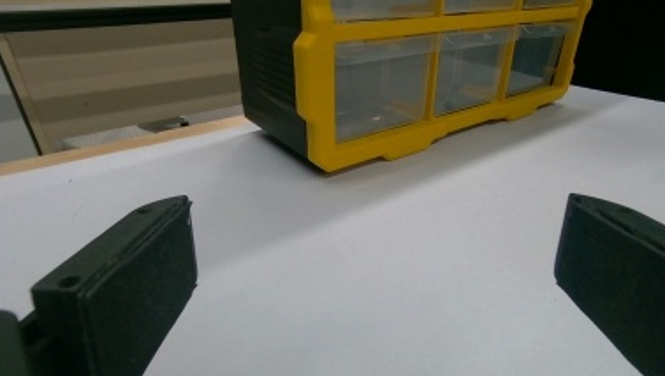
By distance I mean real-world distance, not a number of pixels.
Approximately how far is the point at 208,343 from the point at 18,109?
4.199ft

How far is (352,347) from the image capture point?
0.585 feet

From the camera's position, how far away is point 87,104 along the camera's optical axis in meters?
1.206

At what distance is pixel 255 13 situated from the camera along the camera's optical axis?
32.1 centimetres

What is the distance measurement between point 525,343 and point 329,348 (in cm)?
9.2

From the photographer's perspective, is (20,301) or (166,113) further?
(166,113)

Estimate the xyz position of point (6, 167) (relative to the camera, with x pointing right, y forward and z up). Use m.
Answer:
(-0.315, 0.367, 0.020)

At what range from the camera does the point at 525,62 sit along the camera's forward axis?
445mm

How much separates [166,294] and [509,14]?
41.6 centimetres

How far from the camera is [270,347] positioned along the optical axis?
7.05 inches

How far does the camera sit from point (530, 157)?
0.360 m

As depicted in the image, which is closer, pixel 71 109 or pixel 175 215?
pixel 175 215

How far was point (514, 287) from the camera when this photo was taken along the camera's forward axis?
21.1cm

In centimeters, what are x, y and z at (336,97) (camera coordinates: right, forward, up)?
(0.4, 30.8, 7.3)

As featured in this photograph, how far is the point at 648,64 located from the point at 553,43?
13.91 inches

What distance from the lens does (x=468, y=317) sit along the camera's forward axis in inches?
7.58

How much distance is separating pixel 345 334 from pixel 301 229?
0.094 metres

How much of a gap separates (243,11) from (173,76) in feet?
3.657

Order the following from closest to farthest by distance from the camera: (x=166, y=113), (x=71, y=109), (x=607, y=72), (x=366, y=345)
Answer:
(x=366, y=345) < (x=607, y=72) < (x=71, y=109) < (x=166, y=113)

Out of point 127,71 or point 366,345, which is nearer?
point 366,345

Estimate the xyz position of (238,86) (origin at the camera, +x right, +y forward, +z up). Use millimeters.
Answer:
(-361, 1463, 388)

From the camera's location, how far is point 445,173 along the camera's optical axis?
13.21 inches

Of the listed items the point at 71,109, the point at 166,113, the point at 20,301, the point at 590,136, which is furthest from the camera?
the point at 166,113
